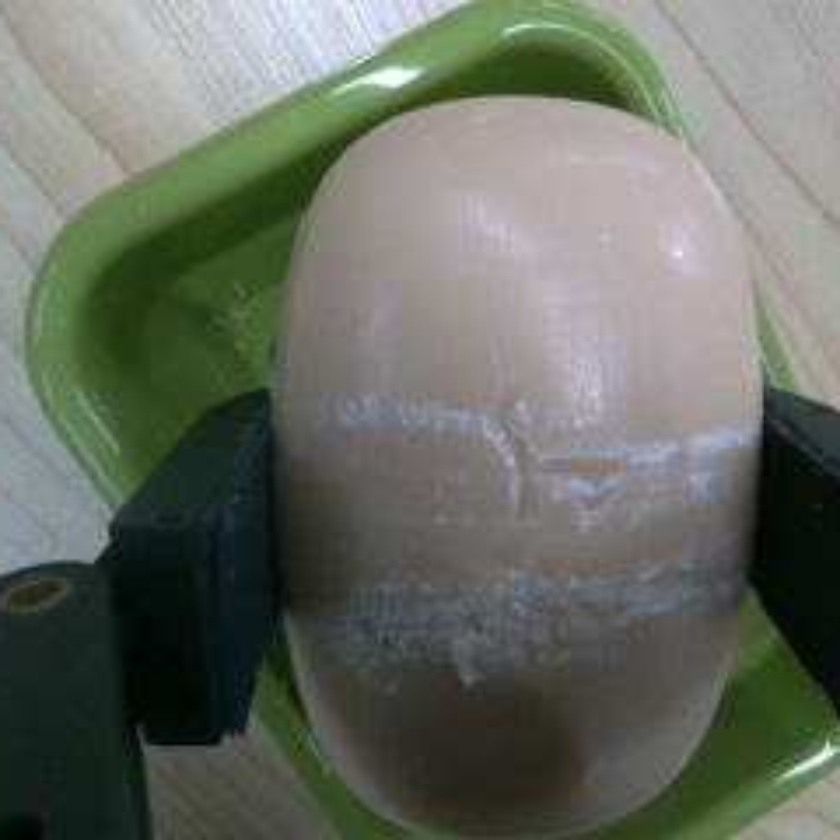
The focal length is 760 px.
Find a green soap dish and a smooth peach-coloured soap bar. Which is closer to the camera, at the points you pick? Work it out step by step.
Green soap dish: at (155, 299), depth ≈ 11.6 cm
Smooth peach-coloured soap bar: at (516, 397), depth ≈ 7.1 cm
Comparison: 7.1 < 11.6
Closer: smooth peach-coloured soap bar
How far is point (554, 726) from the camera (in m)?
0.079
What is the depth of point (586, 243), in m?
0.073
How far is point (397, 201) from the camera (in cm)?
7.4
